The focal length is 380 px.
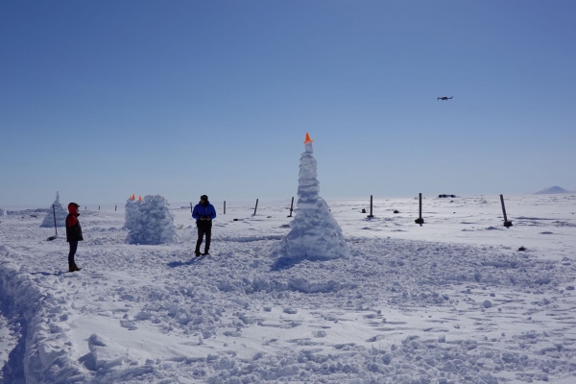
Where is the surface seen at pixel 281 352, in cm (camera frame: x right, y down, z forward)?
(-8, 210, 502)

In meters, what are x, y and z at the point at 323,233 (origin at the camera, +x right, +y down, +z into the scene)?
(1.14, 1.36, 12.49)

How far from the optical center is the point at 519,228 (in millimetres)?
20156

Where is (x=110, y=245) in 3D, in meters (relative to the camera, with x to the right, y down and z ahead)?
(-7.62, 2.29, 16.50)

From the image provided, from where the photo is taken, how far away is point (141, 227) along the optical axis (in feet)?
57.1

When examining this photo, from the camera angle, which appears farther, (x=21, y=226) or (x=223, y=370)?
(x=21, y=226)

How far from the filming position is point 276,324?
6262 mm

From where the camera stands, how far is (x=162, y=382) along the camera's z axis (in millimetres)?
4172

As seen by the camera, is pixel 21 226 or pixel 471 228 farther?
pixel 21 226

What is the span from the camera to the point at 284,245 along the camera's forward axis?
41.6 ft

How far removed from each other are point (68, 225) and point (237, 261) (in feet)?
15.6

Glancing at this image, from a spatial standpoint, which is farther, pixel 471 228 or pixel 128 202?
pixel 128 202

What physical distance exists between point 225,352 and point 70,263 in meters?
7.34

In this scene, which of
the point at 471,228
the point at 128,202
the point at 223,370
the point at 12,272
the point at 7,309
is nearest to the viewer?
the point at 223,370

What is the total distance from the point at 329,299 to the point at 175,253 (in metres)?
7.38

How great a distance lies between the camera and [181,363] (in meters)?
4.70

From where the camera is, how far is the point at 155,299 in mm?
7582

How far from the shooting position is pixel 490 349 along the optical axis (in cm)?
495

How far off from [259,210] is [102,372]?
4858cm

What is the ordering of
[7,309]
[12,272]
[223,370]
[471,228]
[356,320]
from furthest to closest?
[471,228], [12,272], [7,309], [356,320], [223,370]

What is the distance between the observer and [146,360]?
461 centimetres

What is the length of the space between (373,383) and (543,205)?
5001 centimetres

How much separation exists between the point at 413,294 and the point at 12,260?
12178mm
